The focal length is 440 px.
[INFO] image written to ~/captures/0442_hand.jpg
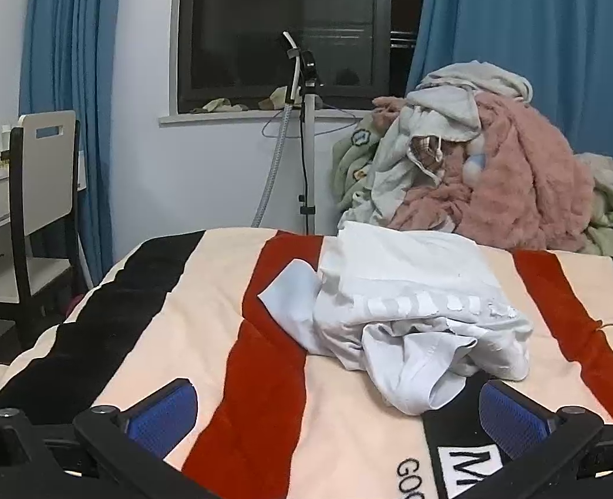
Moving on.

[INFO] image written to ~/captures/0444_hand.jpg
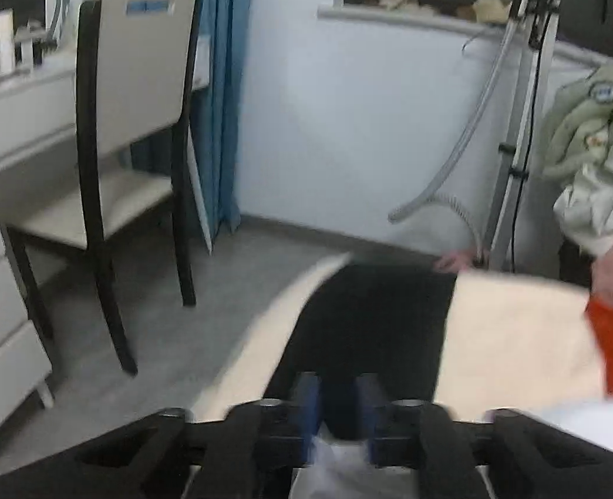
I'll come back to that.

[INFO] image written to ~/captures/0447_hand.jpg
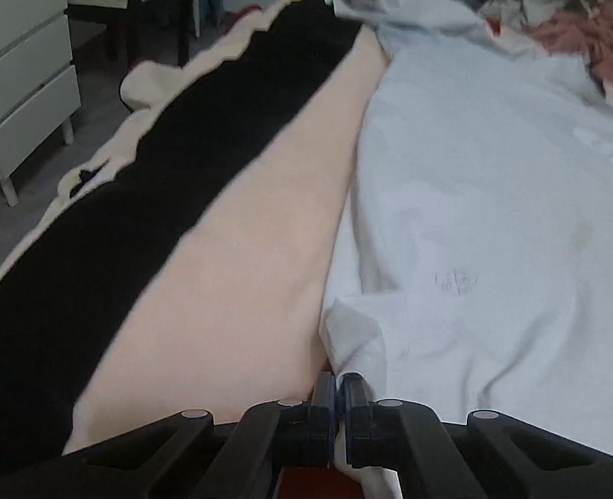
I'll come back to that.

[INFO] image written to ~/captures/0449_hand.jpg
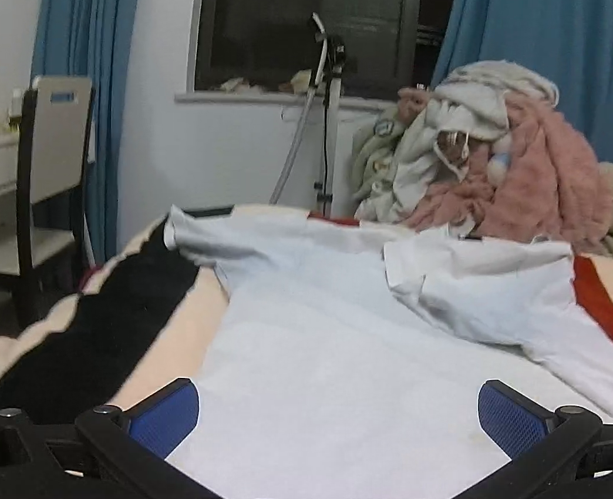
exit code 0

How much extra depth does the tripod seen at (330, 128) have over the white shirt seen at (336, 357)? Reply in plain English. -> The additional distance from the camera to the tripod seen at (330, 128), beyond the white shirt seen at (336, 357), is 1.01m.
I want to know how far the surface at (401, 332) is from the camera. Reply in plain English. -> The surface at (401, 332) lies at roughly 0.40m from the camera.
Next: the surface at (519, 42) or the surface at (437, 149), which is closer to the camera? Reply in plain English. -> Measured from the camera, the closer of the surface at (519, 42) and the surface at (437, 149) is the surface at (437, 149).
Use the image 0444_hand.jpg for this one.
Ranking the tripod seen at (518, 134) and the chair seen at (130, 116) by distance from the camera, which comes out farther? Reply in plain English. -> From the camera's viewpoint, the farther of the tripod seen at (518, 134) and the chair seen at (130, 116) is the tripod.
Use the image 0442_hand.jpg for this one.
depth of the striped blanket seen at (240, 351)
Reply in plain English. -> The striped blanket seen at (240, 351) appears at a camera distance of 0.44m.
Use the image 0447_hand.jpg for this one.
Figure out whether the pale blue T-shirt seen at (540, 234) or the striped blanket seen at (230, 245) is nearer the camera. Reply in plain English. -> Of the two, the striped blanket seen at (230, 245) and the pale blue T-shirt seen at (540, 234), the one nearest the camera is the striped blanket.
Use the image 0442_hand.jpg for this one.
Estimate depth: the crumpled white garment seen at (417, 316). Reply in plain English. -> The estimated depth of the crumpled white garment seen at (417, 316) from the camera is 0.38m.
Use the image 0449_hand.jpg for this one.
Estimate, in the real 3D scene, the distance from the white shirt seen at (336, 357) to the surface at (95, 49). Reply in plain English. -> The 3D distance between the white shirt seen at (336, 357) and the surface at (95, 49) comes to 1.70m.
